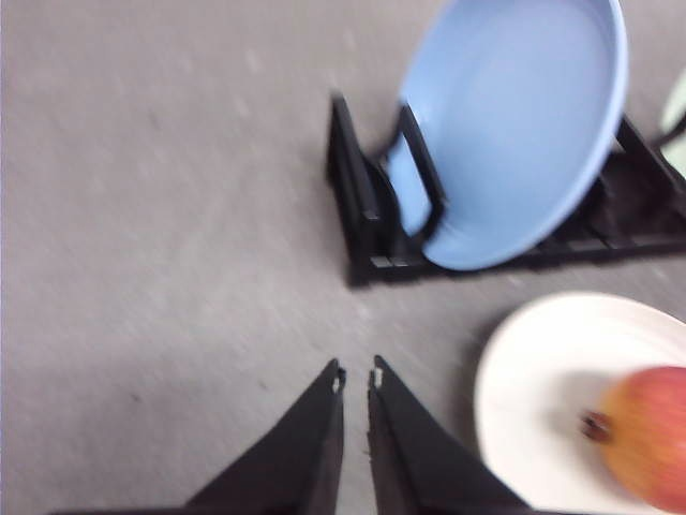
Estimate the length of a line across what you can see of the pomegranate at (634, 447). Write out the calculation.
Actual size: about 6.5 cm
Edge pixels: (634, 372), (634, 494)
Apparent size = 494 - 372 = 122 px
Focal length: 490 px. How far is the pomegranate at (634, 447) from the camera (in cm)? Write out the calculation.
Distance = focal length * actual size / apparent size = 490 * 6.5 / 122 = 26.1 cm
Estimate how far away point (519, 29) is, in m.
0.331
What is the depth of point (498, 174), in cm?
33.5
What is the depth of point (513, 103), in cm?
33.0
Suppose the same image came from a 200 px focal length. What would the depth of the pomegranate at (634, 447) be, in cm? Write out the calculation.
Distance = focal length * actual size / apparent size = 200 * 6.5 / 122 = 10.7 cm
